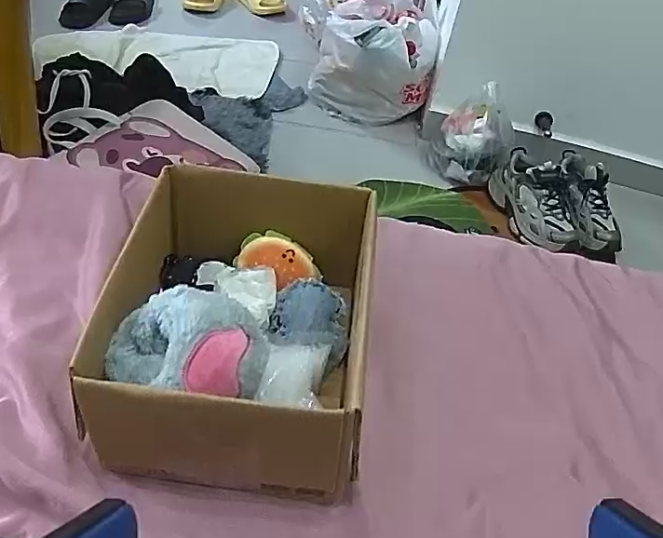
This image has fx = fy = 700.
foreground pick, the spot at pixel column 453, row 326 vs the spot at pixel column 439, row 156 ... spot at pixel column 453, row 326
distance camera to the spot at pixel column 505, row 6 (inches) ... 51.3
depth of the spot at pixel column 253, row 303 (inches) ... 17.5
camera range to the spot at pixel column 547, row 370 (inches) ... 19.3
depth at the spot at pixel column 645, row 422 (inches) ... 18.2
viewer distance to the spot at pixel column 147, row 491 (inches) ... 14.7
